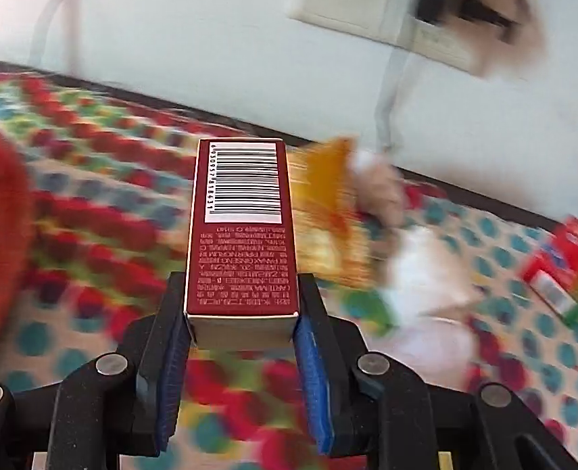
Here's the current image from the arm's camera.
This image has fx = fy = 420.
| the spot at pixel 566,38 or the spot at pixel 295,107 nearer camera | The spot at pixel 566,38. |
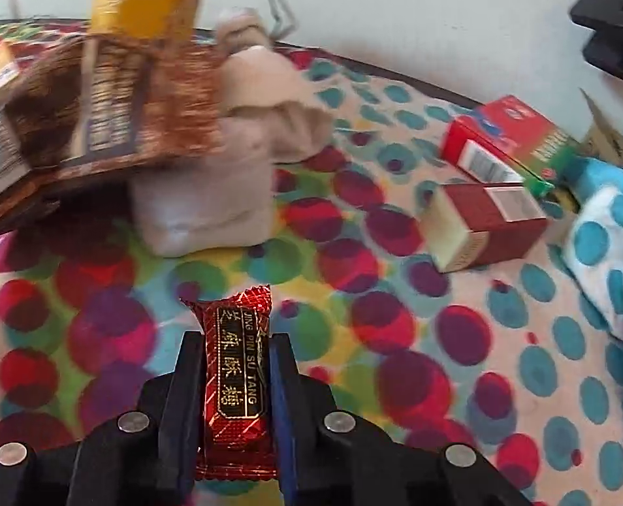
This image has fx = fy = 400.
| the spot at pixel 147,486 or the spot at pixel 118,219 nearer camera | The spot at pixel 147,486. |
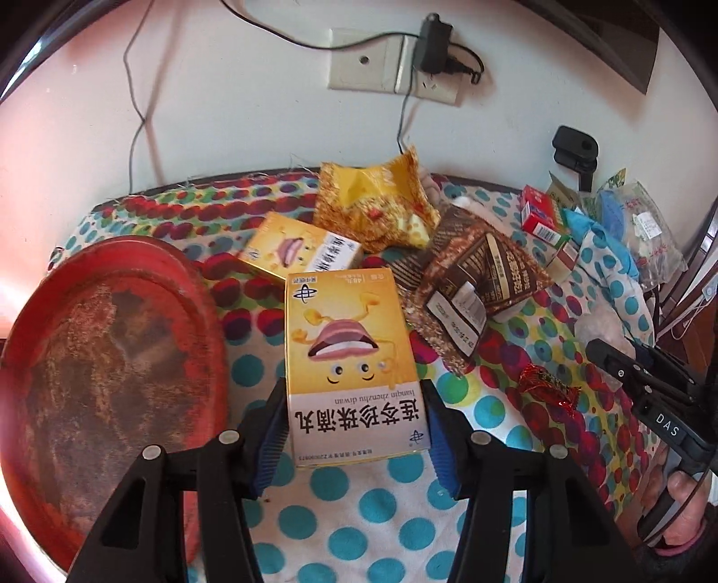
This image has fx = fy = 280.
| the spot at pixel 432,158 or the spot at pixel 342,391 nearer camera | The spot at pixel 342,391. |
